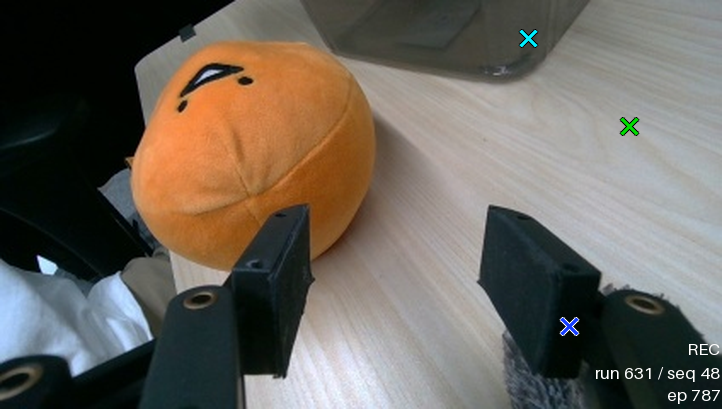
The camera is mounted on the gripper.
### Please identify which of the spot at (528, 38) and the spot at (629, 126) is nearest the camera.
It looks like the spot at (629, 126) is nearer.

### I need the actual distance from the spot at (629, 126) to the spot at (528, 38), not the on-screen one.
My estimate is 8.0 centimetres.

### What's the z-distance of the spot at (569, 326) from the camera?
The camera is 7.1 centimetres from the spot at (569, 326).

